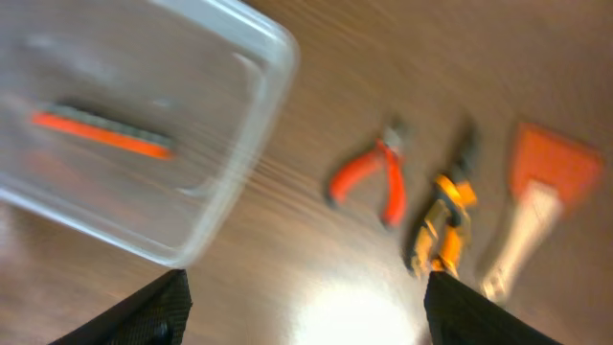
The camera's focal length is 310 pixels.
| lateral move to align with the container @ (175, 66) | 0.124 m to the left. |
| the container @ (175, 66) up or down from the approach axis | Up. |
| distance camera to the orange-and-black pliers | 0.317 m. |
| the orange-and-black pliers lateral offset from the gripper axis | 0.078 m to the right. |
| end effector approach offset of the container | 0.237 m. |
